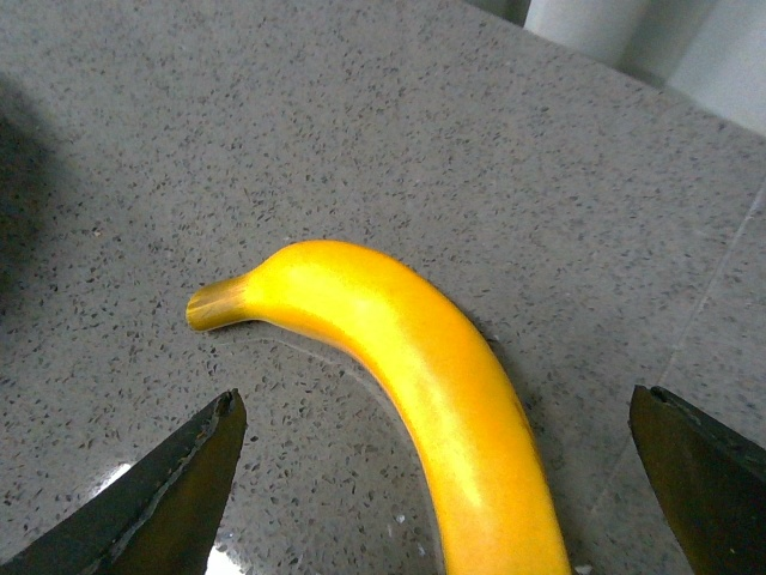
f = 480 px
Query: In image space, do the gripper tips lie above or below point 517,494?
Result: Above.
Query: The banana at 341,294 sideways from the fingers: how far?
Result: 2.2cm to the left.
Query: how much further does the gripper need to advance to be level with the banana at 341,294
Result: 6.1cm.
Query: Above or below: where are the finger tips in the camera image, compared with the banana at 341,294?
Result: Below.
